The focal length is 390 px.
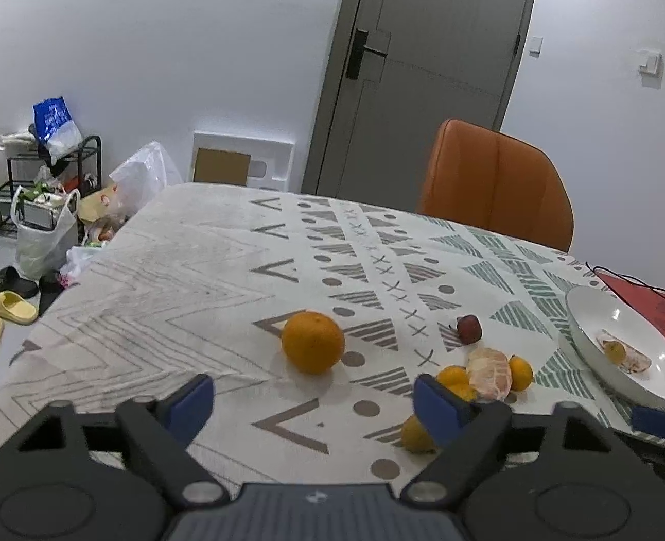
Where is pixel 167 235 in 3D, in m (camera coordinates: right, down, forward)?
(-0.169, -0.037, 0.367)

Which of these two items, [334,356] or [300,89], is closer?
[334,356]

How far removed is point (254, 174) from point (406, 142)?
0.72 m

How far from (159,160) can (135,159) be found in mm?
103

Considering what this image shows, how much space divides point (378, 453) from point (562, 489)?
0.17 meters

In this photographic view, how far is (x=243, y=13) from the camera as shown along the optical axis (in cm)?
133.3

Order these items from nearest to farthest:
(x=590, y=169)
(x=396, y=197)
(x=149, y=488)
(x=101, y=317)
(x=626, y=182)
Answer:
(x=149, y=488), (x=101, y=317), (x=626, y=182), (x=590, y=169), (x=396, y=197)

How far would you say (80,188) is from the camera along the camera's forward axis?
4.665 feet

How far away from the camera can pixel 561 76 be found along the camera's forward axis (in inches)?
48.62

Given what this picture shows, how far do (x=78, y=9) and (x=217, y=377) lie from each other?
1919 mm

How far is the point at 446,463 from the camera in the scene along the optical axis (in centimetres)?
6.8

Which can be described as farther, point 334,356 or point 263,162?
point 263,162

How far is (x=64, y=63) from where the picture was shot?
4.182ft

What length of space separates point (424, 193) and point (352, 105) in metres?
1.03

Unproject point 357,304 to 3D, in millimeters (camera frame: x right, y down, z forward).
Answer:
(22, 29, 329)

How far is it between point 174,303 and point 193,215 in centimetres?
17.5

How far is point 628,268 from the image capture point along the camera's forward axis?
92.8cm

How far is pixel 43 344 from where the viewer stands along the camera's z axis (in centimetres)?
20.3

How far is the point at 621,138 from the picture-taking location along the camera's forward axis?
3.129 ft

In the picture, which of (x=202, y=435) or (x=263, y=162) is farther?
(x=263, y=162)

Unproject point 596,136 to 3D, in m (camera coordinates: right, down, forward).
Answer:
(0.953, -0.492, 1.075)

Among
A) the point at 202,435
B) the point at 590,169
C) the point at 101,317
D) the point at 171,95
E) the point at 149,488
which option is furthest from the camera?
the point at 171,95

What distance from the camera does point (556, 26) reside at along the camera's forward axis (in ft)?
4.00
